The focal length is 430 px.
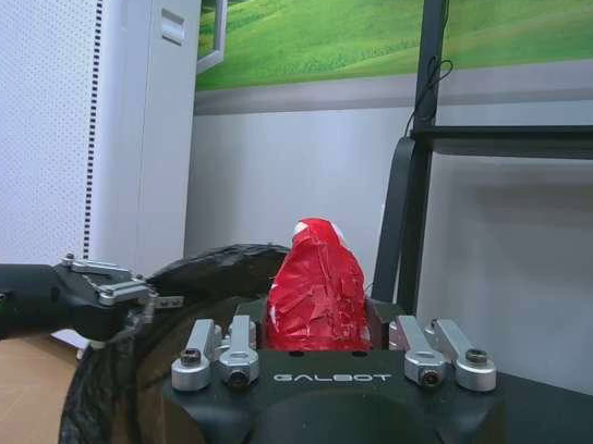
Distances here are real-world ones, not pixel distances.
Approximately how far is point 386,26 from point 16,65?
0.971 m

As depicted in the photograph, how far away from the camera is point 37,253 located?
106.0 centimetres

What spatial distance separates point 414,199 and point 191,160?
86.0 centimetres

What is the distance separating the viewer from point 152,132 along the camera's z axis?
40.83 inches

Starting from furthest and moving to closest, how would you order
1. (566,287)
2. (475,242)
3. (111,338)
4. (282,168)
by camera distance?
1. (282,168)
2. (475,242)
3. (566,287)
4. (111,338)

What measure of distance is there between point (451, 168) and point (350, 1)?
1.773 feet

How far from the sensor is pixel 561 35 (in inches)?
34.86

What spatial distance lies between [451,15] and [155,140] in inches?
30.70

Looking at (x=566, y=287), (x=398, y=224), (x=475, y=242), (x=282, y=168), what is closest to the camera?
(x=398, y=224)

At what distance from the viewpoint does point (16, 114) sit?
1105 mm

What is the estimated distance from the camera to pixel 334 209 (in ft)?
3.926

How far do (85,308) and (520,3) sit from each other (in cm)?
105.2

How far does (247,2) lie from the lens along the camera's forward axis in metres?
1.341

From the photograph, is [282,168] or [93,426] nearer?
[93,426]

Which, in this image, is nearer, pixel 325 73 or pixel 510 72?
pixel 510 72

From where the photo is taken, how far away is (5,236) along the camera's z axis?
1.147 metres

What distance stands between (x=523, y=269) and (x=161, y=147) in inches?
35.48

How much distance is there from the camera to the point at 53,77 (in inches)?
39.53

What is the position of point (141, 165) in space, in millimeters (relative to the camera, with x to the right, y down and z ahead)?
(-373, -135, 1021)

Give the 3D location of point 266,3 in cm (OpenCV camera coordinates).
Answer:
(-9.2, -67.7, 130.1)

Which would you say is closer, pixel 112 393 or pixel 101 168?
pixel 112 393

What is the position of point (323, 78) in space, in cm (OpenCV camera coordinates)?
(7.6, -40.8, 120.3)

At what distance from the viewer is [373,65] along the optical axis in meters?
1.118
